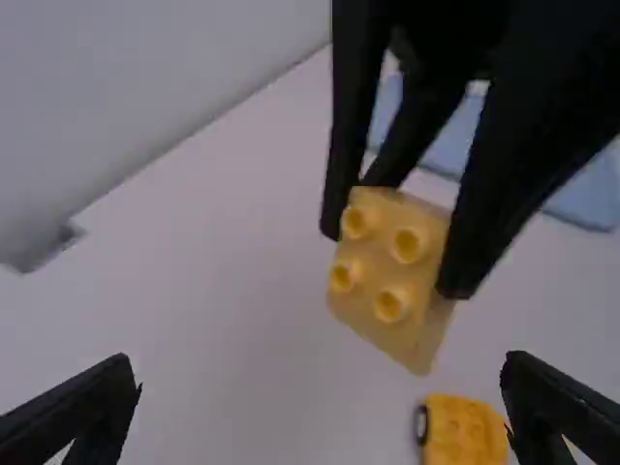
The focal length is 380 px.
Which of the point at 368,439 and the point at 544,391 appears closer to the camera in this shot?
the point at 544,391

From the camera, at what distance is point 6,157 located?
34.2 centimetres

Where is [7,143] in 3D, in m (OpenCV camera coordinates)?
(-0.281, -0.084, 0.339)

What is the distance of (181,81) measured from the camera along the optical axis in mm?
503

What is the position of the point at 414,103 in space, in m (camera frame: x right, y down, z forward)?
(0.032, -0.044, 0.125)

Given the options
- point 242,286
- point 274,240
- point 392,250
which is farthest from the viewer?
point 274,240

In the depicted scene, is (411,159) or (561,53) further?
(411,159)

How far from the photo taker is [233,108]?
1.921 ft

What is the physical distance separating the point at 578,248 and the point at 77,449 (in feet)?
1.703

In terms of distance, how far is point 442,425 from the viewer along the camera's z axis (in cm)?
26.1

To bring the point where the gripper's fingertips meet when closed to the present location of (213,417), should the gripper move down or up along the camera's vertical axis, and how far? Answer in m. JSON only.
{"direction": "down", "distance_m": 0.098}

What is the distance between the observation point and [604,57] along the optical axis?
0.062 m

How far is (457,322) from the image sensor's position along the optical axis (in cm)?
35.7

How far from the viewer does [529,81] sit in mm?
65

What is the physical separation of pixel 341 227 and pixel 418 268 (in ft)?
0.073

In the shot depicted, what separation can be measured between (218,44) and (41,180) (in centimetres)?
30.3

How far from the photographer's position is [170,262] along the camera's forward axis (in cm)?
36.9

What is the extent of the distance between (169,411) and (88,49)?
0.351 metres

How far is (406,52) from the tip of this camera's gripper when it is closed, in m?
0.092

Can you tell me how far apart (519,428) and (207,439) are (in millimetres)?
239

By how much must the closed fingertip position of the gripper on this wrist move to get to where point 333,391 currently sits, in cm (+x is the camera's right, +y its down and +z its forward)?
(1.2, 8.9, 20.4)

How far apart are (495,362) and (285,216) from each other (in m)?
0.256

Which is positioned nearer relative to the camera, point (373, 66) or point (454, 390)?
point (373, 66)

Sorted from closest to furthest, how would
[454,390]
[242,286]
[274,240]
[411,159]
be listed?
[411,159] < [454,390] < [242,286] < [274,240]

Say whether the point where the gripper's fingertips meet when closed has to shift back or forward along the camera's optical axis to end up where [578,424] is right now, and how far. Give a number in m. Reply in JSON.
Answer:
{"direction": "back", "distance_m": 0.027}

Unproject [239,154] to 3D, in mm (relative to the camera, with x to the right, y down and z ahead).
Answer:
(-105, -109, 504)

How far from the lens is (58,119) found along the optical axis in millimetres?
373
